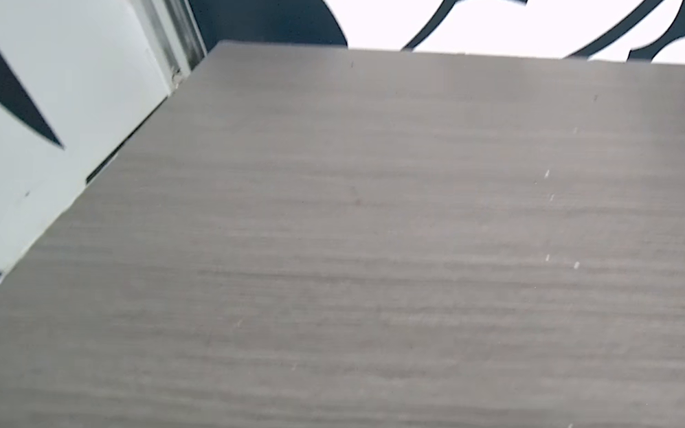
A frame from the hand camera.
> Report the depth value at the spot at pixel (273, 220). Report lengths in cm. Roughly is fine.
29 cm
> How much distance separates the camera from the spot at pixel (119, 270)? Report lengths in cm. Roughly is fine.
28 cm
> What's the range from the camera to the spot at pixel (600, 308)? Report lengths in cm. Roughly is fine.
19 cm
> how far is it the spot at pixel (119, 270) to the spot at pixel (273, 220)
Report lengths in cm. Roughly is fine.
8 cm
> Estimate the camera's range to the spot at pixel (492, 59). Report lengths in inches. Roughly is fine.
16 in
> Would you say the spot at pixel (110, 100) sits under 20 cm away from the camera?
no
